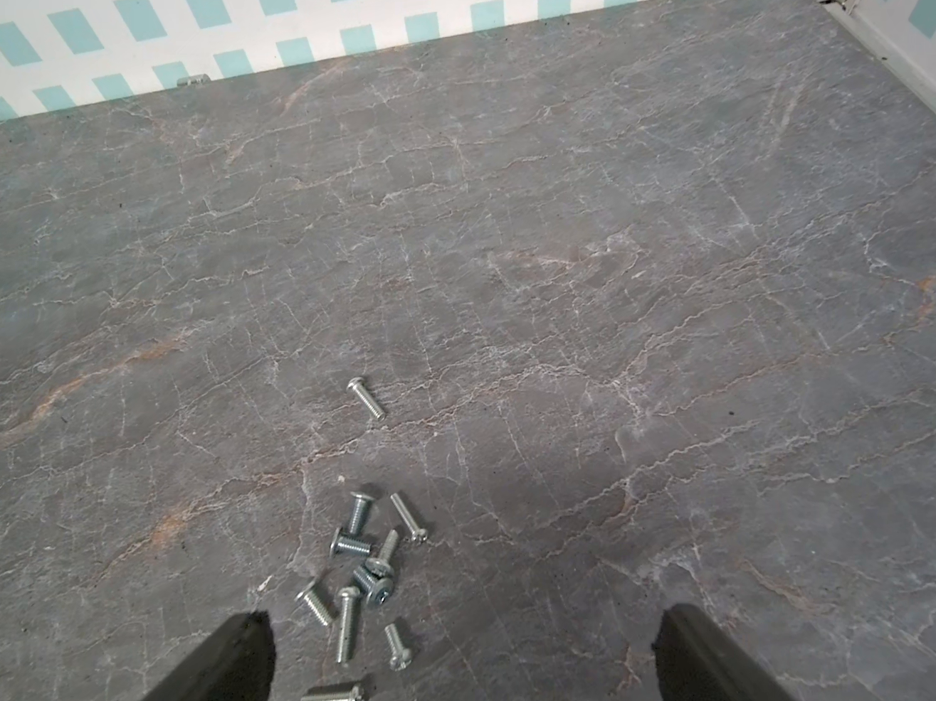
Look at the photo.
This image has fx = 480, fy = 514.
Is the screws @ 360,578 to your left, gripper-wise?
Yes.
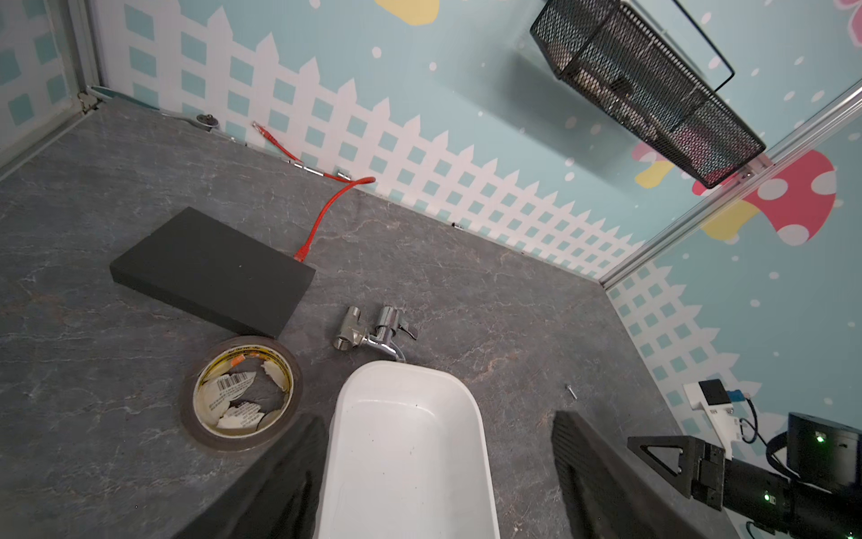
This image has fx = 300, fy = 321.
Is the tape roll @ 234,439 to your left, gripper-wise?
Yes.
